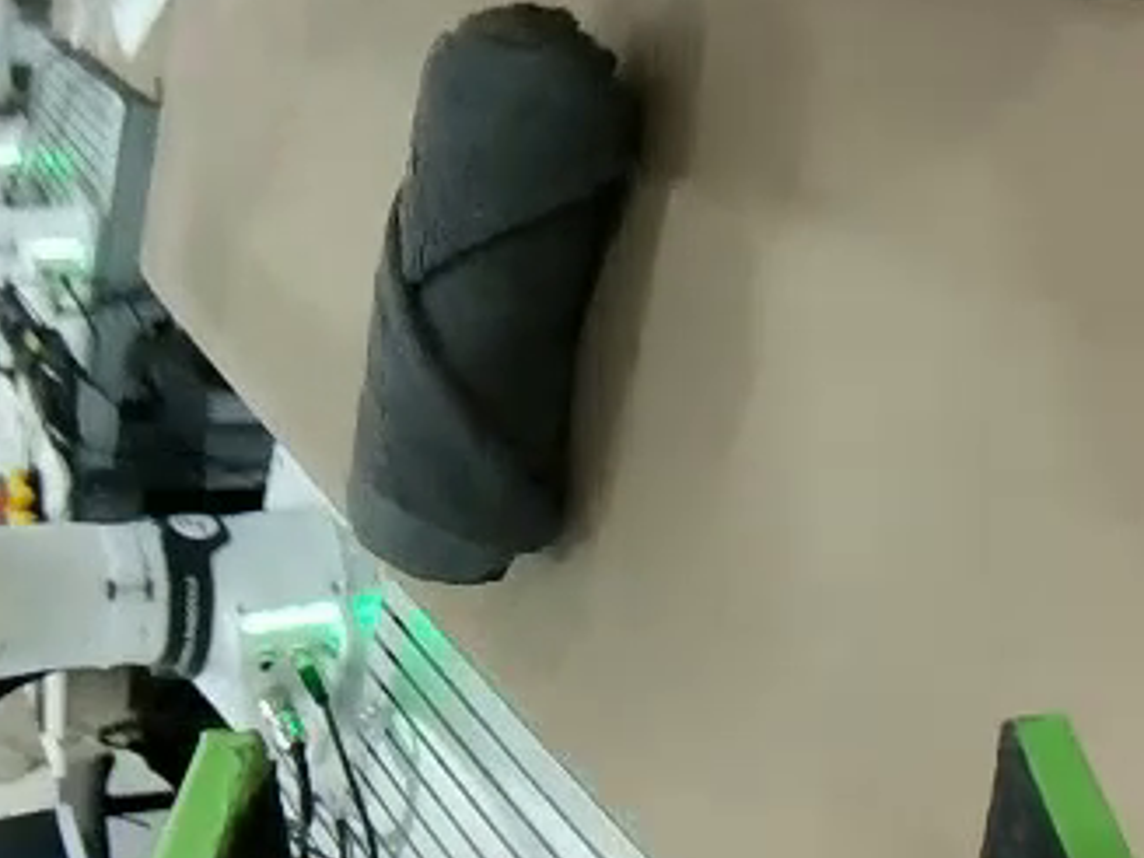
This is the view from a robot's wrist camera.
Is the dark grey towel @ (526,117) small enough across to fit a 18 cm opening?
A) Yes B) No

A) Yes

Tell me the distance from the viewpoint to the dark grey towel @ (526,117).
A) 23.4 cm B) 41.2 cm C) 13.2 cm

B) 41.2 cm

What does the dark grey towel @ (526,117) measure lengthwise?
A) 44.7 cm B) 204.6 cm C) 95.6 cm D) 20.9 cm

D) 20.9 cm

